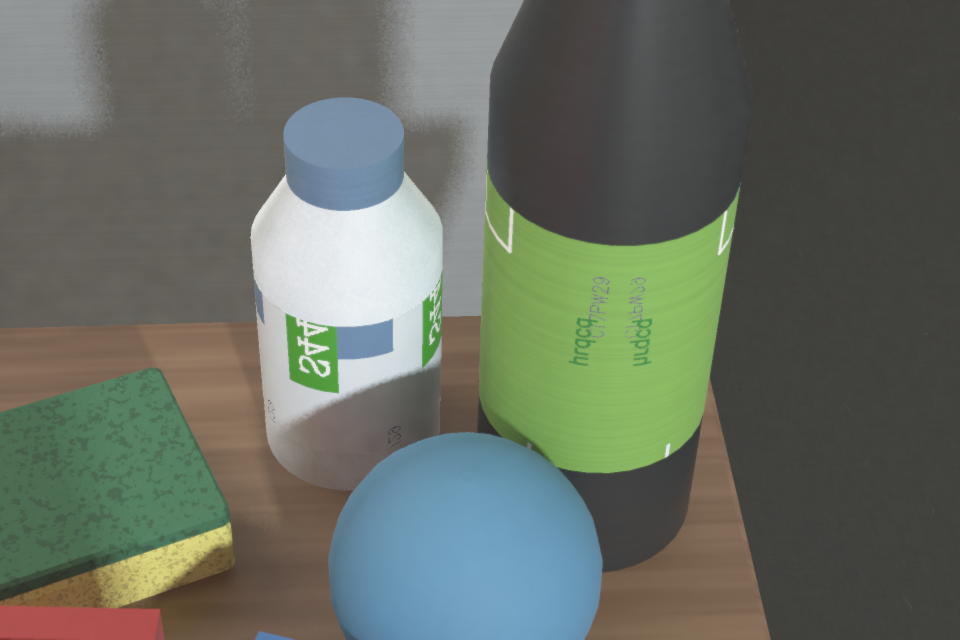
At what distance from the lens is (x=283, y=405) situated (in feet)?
1.564

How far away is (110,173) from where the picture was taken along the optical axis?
894 mm

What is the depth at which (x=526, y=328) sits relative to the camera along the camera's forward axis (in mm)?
420

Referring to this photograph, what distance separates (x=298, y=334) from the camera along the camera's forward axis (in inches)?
17.85

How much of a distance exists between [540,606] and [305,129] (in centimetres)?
13.2

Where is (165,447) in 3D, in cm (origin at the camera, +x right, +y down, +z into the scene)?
(-8.4, 3.4, 46.7)

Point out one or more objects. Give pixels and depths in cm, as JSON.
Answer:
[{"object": "ball", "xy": [465, 547], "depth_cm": 39.5}]

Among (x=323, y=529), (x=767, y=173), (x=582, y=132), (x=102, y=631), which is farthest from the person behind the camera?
(x=767, y=173)

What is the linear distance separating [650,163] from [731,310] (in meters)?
1.563

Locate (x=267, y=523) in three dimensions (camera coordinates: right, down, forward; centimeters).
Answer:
(-5.8, 5.6, 48.0)

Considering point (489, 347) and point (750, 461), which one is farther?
point (750, 461)

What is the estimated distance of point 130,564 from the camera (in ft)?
1.468

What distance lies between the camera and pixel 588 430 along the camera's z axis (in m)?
0.433

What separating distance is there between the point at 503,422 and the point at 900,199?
1.707 meters

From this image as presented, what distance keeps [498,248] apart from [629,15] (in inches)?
2.89

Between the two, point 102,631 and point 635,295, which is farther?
point 635,295

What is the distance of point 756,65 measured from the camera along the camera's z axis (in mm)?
2272

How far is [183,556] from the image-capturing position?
454 millimetres
